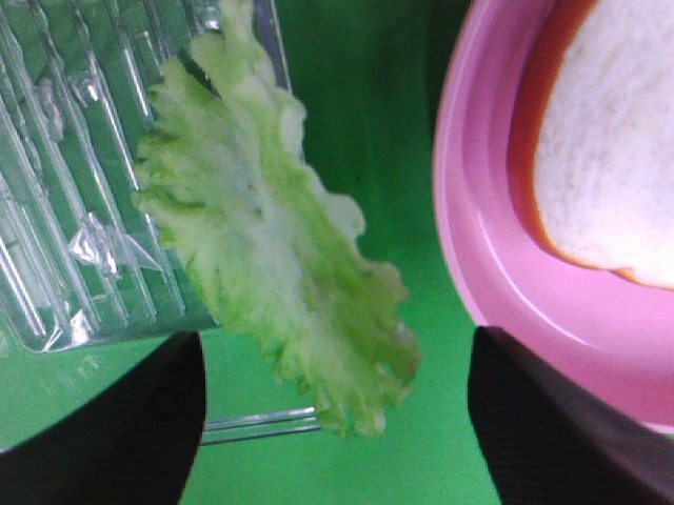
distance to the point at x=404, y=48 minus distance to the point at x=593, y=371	-2.8 cm
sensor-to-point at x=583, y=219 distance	15.7 cm
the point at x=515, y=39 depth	14.5 cm
